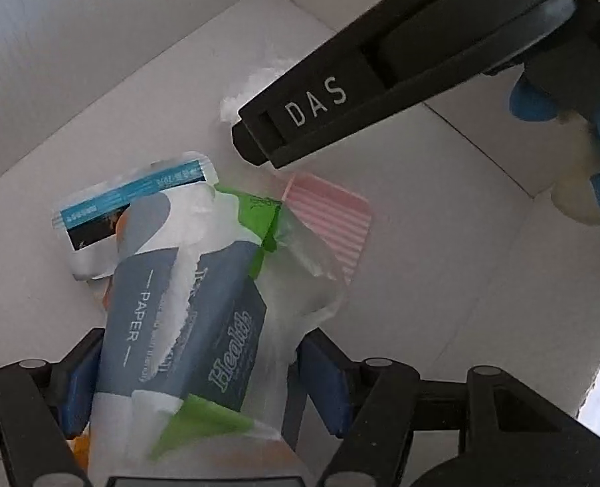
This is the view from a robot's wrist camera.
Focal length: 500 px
What distance separates the surface at (109, 372) from the surface at (467, 283)?
0.175 m
How far is the surface at (56, 36) from where the picture was taken?
0.173 m
Taking depth into account, what's the distance between the surface at (409, 343) and the surface at (518, 420)?
0.128 m
At what distance from the camera does the surface at (467, 283) appear?
0.226 m
How far off is the surface at (409, 343) from whoever took this picture?
0.211 m
